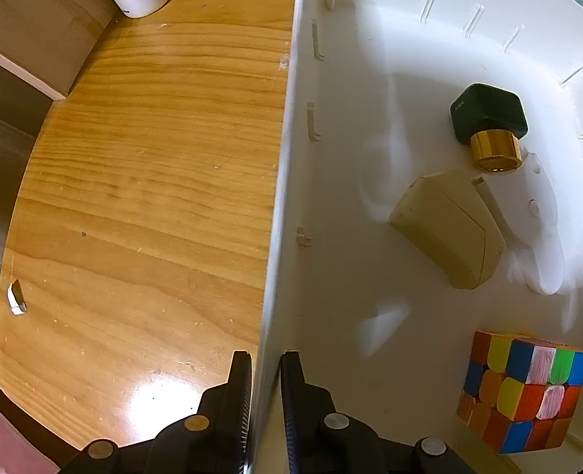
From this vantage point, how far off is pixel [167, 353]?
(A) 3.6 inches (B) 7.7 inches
(B) 7.7 inches
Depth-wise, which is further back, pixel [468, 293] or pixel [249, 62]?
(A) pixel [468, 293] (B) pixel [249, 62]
(B) pixel [249, 62]
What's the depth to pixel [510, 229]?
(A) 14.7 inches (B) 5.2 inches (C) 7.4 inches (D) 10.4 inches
(C) 7.4 inches
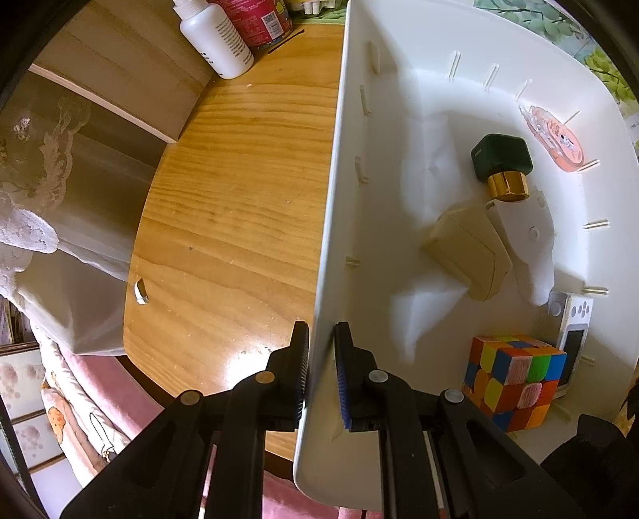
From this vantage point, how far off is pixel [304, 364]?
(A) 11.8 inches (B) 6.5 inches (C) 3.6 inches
(C) 3.6 inches
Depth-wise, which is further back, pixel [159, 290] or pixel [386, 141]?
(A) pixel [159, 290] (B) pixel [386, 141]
(A) pixel [159, 290]
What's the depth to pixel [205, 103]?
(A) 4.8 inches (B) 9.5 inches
(B) 9.5 inches
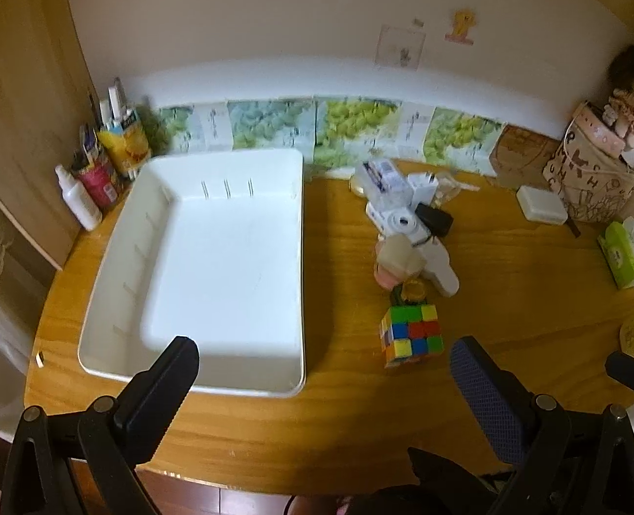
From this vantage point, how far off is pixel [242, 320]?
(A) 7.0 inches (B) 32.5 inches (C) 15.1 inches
(C) 15.1 inches
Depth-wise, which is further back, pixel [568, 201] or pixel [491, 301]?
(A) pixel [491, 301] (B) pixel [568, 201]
(B) pixel [568, 201]
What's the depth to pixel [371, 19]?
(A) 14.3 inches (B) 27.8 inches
(A) 14.3 inches
